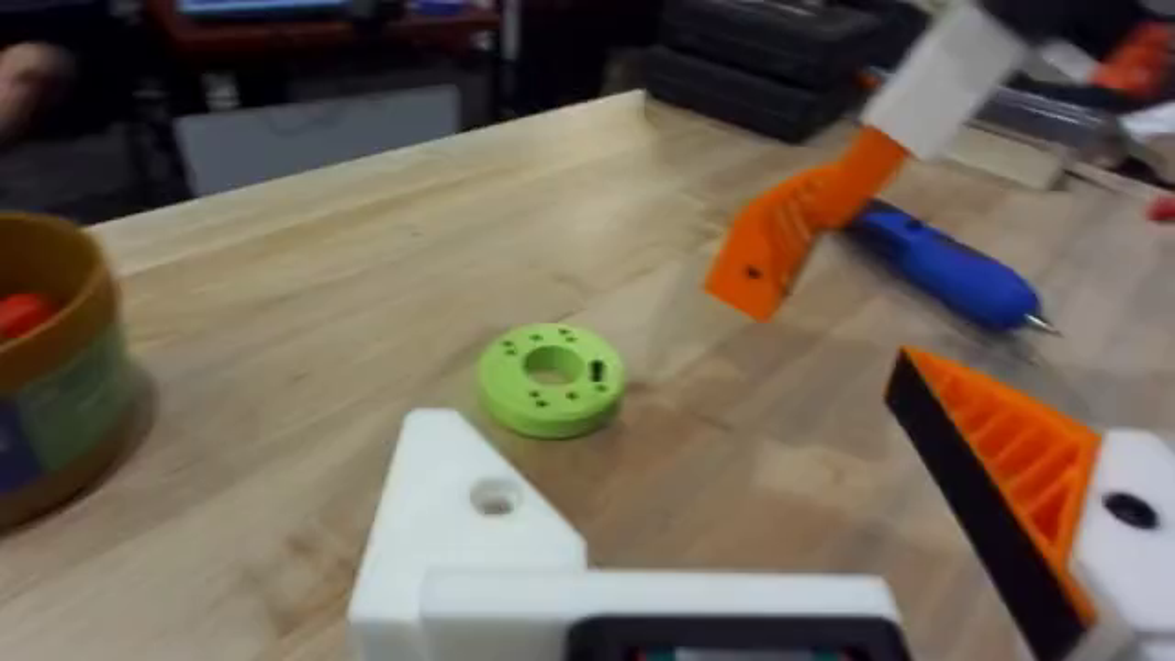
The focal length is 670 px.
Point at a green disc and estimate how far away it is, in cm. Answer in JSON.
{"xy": [548, 366], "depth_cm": 42.7}
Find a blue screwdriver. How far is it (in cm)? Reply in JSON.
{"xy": [948, 268], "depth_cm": 51.9}
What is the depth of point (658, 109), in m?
0.848
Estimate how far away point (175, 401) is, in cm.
38.5
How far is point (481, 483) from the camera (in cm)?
16.2
